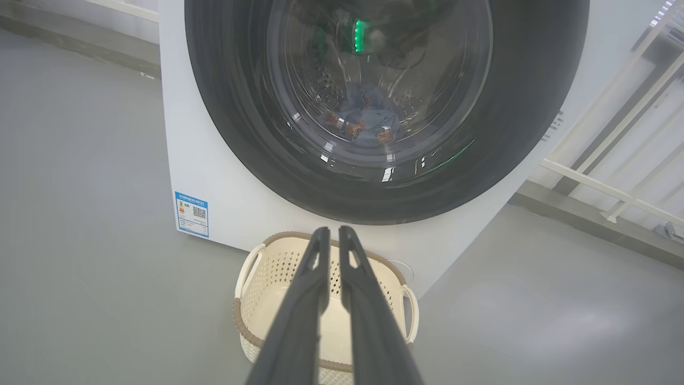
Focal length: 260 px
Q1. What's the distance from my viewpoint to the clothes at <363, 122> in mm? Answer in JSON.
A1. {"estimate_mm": 480}

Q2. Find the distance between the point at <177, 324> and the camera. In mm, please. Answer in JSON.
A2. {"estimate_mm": 455}

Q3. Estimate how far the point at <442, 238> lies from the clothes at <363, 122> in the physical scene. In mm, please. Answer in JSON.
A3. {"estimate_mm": 271}

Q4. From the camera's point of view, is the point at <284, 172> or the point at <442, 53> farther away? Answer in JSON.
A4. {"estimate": "point at <284, 172>"}

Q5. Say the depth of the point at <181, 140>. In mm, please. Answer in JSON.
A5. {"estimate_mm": 441}

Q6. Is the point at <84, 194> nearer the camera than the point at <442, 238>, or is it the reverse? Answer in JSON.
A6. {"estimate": "point at <442, 238>"}

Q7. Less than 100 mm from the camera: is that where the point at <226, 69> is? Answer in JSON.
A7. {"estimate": false}

